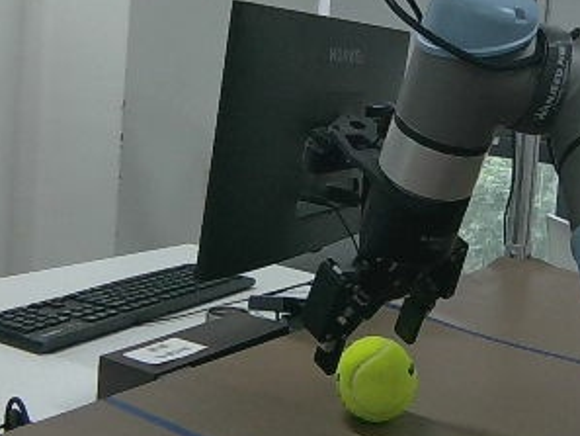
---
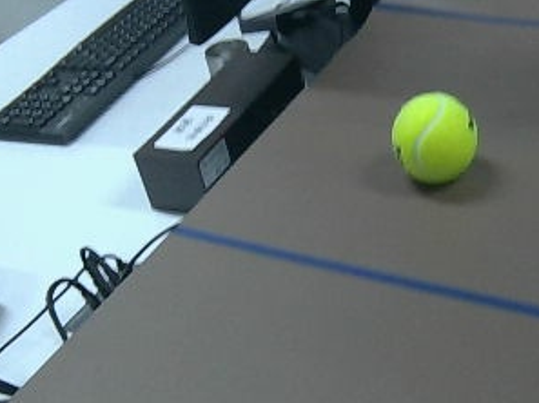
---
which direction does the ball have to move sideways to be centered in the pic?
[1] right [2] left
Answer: 2
